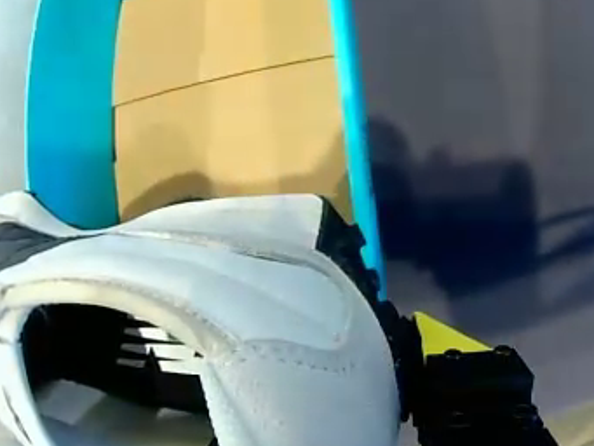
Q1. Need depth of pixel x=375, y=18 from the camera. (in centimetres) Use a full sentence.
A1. Along the camera's viewing axis, pixel x=375, y=18 is 32.2 cm out.

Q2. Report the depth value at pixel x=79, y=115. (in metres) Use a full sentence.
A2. Looking through the camera, pixel x=79, y=115 is about 0.337 m away.

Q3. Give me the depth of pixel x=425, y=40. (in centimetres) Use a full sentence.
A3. The camera is separated from pixel x=425, y=40 by 31.4 cm.

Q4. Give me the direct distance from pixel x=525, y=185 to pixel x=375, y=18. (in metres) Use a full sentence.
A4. The estimated distance from pixel x=375, y=18 to pixel x=525, y=185 is 0.229 m.

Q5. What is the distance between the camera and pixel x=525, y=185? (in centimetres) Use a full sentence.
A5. The z-distance from the camera to pixel x=525, y=185 is 31.1 cm.

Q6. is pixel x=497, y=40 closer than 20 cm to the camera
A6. no

